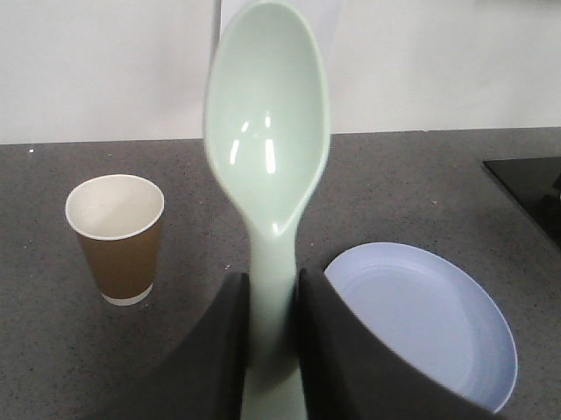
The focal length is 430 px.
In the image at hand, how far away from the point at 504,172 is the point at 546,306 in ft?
0.912

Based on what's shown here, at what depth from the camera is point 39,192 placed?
588 mm

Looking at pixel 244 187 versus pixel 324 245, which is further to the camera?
pixel 324 245

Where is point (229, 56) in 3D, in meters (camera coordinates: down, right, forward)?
(-0.043, -0.013, 0.134)

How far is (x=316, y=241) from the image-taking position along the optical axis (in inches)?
23.29

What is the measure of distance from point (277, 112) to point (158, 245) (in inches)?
13.87

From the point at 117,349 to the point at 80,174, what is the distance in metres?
0.285

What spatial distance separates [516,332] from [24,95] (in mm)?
715

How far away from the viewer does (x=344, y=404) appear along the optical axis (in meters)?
0.063

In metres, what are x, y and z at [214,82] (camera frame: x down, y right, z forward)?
(-0.034, -0.017, 0.131)

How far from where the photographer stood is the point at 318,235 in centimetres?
59.9

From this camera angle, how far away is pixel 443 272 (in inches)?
21.75

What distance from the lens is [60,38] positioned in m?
0.562

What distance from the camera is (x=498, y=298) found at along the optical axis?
0.563m

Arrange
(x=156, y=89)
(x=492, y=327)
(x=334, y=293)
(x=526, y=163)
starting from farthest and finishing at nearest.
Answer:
(x=526, y=163), (x=156, y=89), (x=492, y=327), (x=334, y=293)

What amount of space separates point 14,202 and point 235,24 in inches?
21.37

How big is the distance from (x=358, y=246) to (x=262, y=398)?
452 mm

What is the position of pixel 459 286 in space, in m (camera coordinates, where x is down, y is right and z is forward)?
(0.116, 0.235, 0.542)

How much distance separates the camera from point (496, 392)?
445 mm

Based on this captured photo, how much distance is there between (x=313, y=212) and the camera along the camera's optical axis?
0.632 m

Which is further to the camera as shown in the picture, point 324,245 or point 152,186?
point 324,245

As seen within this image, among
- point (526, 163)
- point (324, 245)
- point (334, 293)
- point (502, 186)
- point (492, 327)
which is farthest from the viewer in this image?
point (526, 163)

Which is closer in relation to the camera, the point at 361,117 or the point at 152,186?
the point at 152,186
